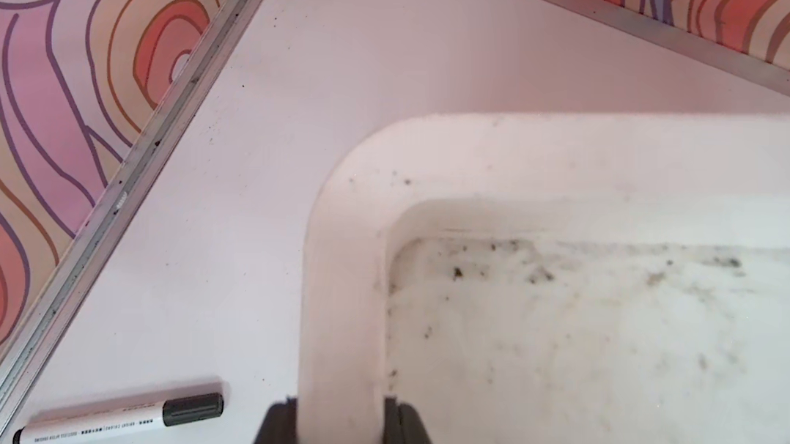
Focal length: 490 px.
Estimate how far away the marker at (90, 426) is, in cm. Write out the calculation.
True span ≈ 14.5 cm
Edges: (12, 441), (223, 402)
Span in the image = sqrt((223 - 12)^2 + (441 - 402)^2) = 215 px
Depth = focal length * true span / span in the image = 490 * 14.5 / 215 = 33.0 cm
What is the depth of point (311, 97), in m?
0.402
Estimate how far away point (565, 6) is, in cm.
41.9
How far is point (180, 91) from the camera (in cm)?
47.1
